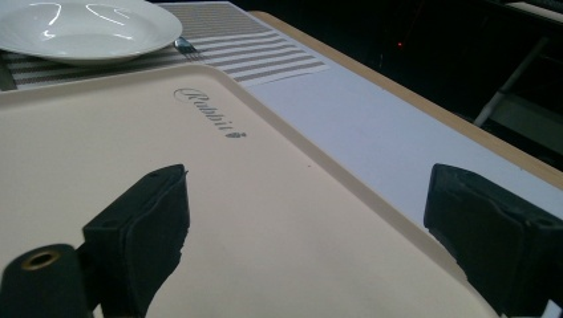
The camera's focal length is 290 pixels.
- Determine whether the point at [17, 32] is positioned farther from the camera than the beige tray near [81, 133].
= Yes.
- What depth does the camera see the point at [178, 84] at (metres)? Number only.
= 0.324
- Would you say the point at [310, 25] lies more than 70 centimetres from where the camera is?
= Yes.
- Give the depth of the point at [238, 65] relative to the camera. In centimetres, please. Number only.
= 39.4
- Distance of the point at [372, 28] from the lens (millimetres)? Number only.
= 1569
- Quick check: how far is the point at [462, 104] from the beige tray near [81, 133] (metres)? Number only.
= 1.801
